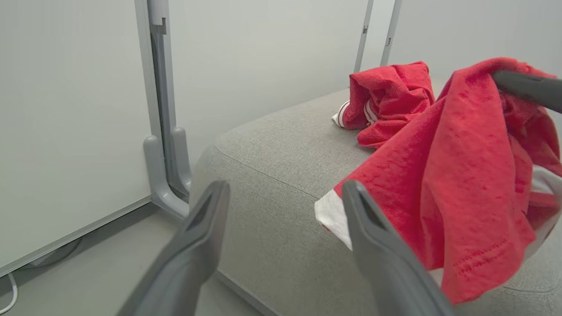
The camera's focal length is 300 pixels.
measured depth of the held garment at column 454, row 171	17.3 cm
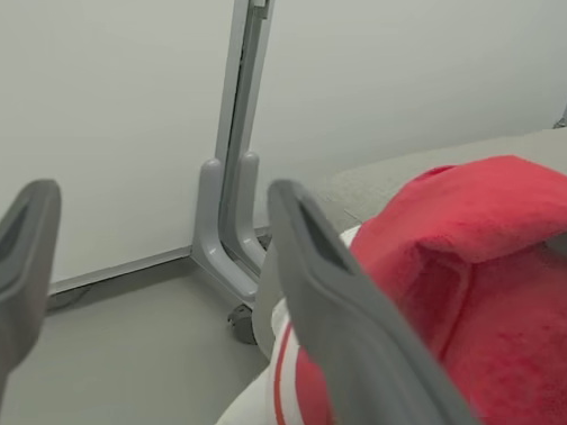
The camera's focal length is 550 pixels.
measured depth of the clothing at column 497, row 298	22.1 cm
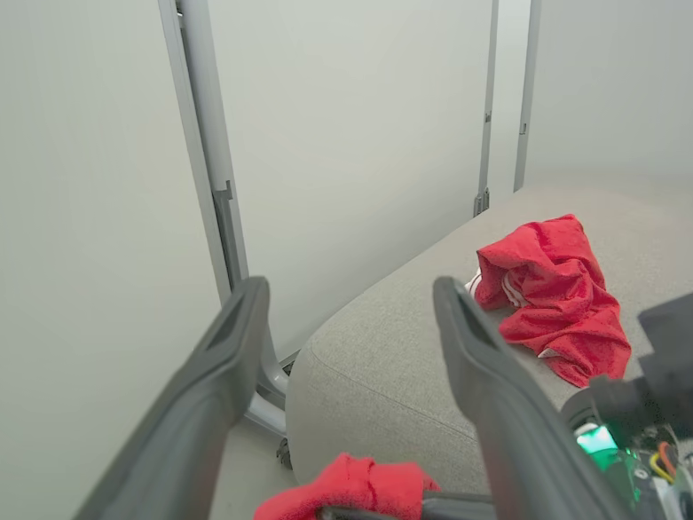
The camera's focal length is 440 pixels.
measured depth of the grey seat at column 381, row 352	53.4 cm
